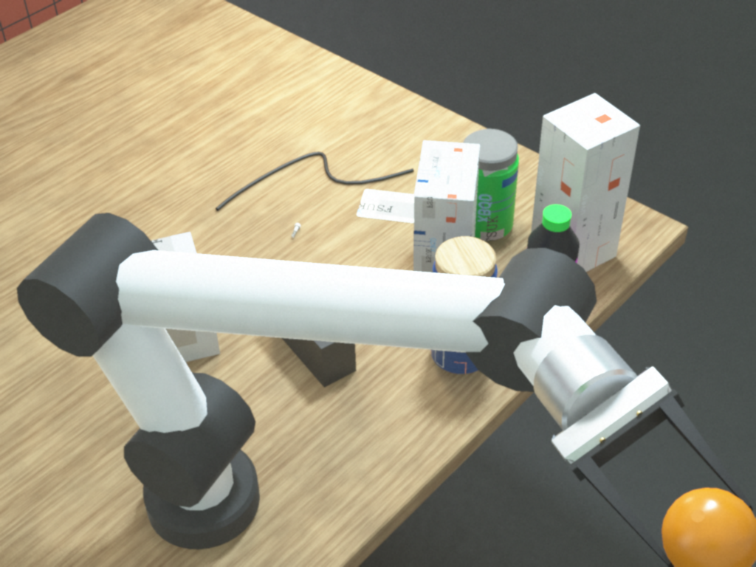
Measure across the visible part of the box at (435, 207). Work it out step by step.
Physical span ~ 6.6 cm
Edge pixels: (414, 206), (475, 209)
Apparent span = sqrt((475 - 414)**2 + (209 - 206)**2) = 61 px
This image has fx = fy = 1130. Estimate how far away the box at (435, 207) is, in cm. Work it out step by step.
Distance from the camera = focal length * physical span / apparent span = 1130 * 6.6 / 61 = 122.3 cm
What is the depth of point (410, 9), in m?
3.092
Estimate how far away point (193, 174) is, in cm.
149.7
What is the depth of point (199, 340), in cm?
124.3
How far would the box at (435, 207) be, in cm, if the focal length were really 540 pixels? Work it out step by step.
Distance from the camera = focal length * physical span / apparent span = 540 * 6.6 / 61 = 58.4 cm
